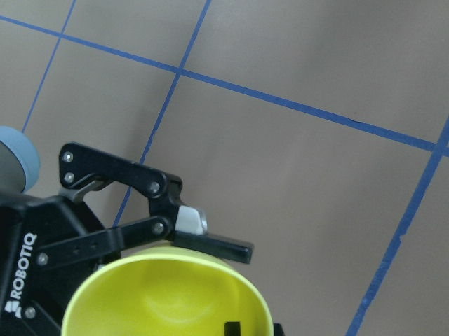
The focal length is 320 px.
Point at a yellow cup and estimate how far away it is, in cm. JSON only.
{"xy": [164, 290], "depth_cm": 19.3}
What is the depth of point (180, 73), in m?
0.559
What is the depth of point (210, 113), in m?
0.513
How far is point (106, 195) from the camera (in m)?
0.602
